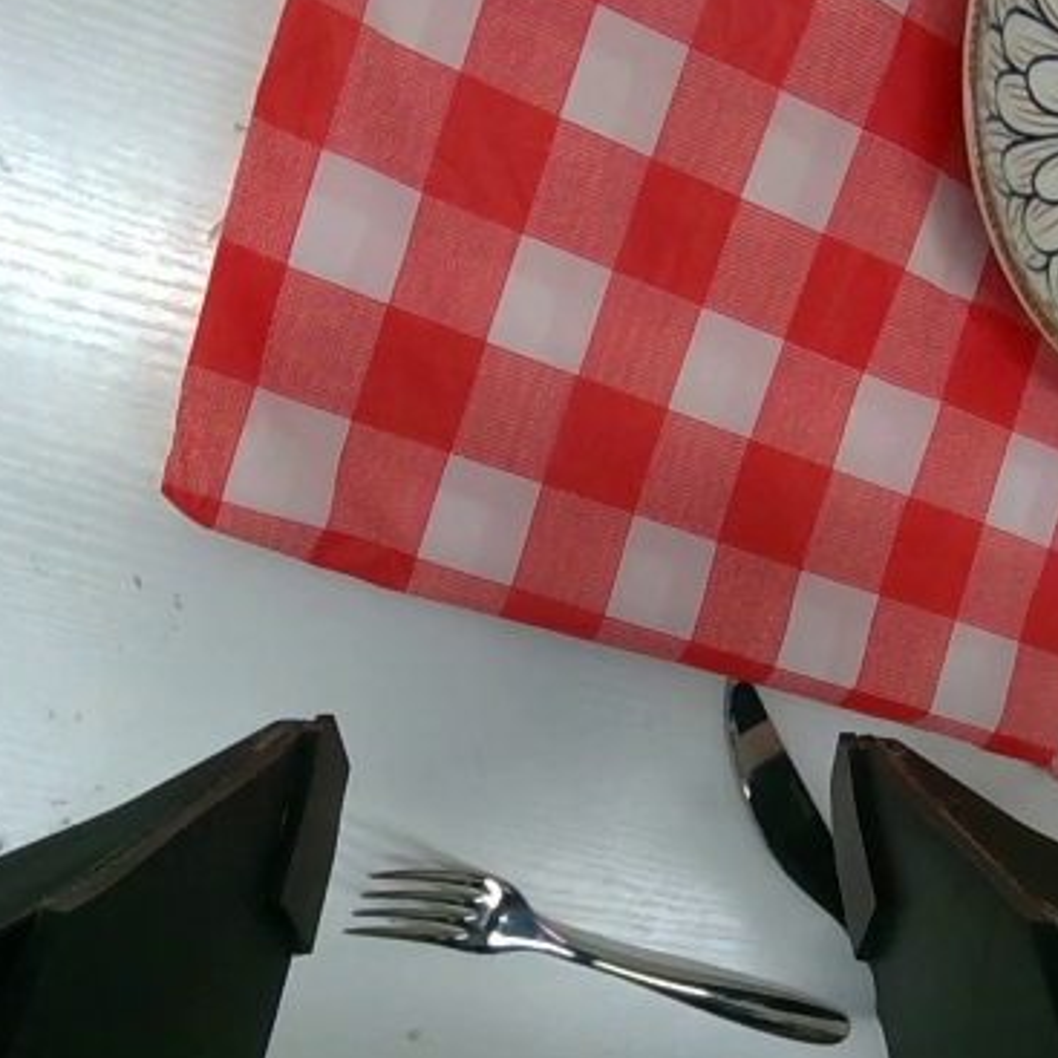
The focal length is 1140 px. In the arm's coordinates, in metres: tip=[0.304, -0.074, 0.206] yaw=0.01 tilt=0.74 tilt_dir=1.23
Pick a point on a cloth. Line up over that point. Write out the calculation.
Cloth: pixel (615, 330)
Going straight down, the gripper lands at: (413, 563)
Offset right in the picture ≈ 0.060 m
Offset up in the picture ≈ 0.065 m
Picture right, in the arm's axes = (cos(yaw), sin(yaw)) = (cos(0.01), sin(0.01)) = (1.000, 0.010)
Picture up, in the arm's axes = (-sin(yaw), cos(yaw)) = (-0.010, 1.000)
Move = offset right × picture right + offset up × picture up = 0.060 × (1.000, 0.010) + 0.065 × (-0.010, 1.000) = (0.059, 0.066) m
Target = tip + move = (0.304, -0.074) + (0.059, 0.066) = (0.363, -0.008) m
Distance to move = √(0.059² + 0.066²) = 0.089 m
Already lined up (within 0.02 m)? 0.089 ≥ 0.02, so no
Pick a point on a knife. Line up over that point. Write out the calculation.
Knife: pixel (794, 831)
Going straight down, the gripper lands at: (413, 563)
Offset right in the picture ≈ 0.125 m
Offset up in the picture ≈ -0.096 m
Picture right, in the arm's axes = (cos(yaw), sin(yaw)) = (cos(0.01), sin(0.01)) = (1.000, 0.010)
Picture up, in the arm's axes = (-sin(yaw), cos(yaw)) = (-0.010, 1.000)
Move = offset right × picture right + offset up × picture up = 0.125 × (1.000, 0.010) + (-0.096) × (-0.010, 1.000) = (0.126, -0.095) m
Target = tip + move = (0.304, -0.074) + (0.126, -0.095) = (0.430, -0.169) m
Distance to move = √(0.126² + (-0.095)²) = 0.158 m
Already lined up (within 0.02 m)? 0.158 ≥ 0.02, so no
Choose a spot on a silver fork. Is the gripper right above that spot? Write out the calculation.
Silver fork: pixel (468, 912)
Going straight down, the gripper lands at: (413, 563)
Offset right in the picture ≈ 0.016 m
Offset up in the picture ≈ -0.114 m
Picture right, in the arm's axes = (cos(yaw), sin(yaw)) = (cos(0.01), sin(0.01)) = (1.000, 0.010)
Picture up, in the arm's axes = (-sin(yaw), cos(yaw)) = (-0.010, 1.000)
Move = offset right × picture right + offset up × picture up = 0.016 × (1.000, 0.010) + (-0.114) × (-0.010, 1.000) = (0.017, -0.114) m
Target = tip + move = (0.304, -0.074) + (0.017, -0.114) = (0.321, -0.188) m
Distance to move = √(0.017² + (-0.114)²) = 0.115 m
Lined up (within 0.02 m)? 0.115 ≥ 0.02, so no
